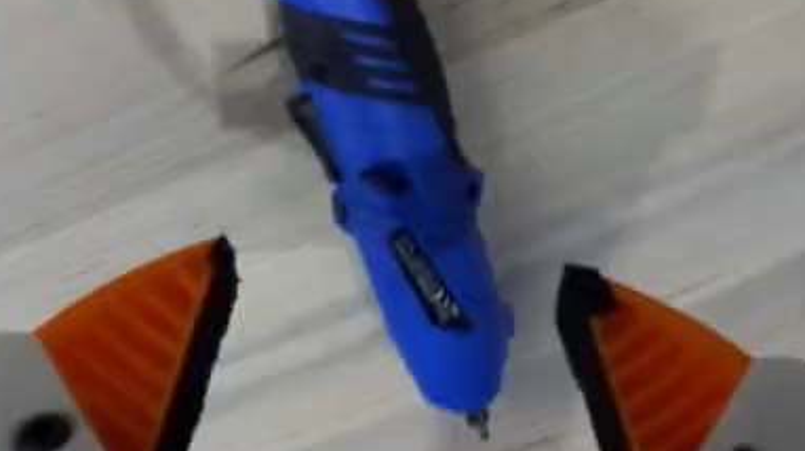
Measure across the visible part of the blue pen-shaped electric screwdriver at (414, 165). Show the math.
True size: about 4.8 cm
Opposite edges: (333, 195), (458, 150)
Size in pixels = sqrt((458 - 333)^2 + (195 - 150)^2) = 133 px
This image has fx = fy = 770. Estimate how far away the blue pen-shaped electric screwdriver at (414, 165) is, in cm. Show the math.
Distance = focal length * true size / size in pixels = 770 * 4.8 / 133 = 27.8 cm
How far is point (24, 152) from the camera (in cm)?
29.8
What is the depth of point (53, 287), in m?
0.33
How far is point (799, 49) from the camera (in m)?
0.30
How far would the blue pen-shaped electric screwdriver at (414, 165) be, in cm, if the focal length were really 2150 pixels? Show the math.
Distance = focal length * true size / size in pixels = 2150 * 4.8 / 133 = 77.6 cm
